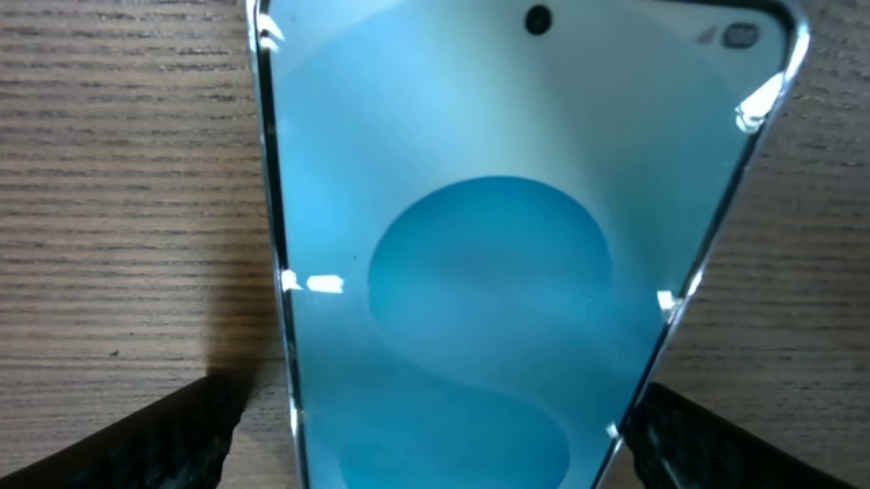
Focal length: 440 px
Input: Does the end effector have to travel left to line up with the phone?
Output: no
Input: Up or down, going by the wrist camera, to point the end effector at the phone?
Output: up
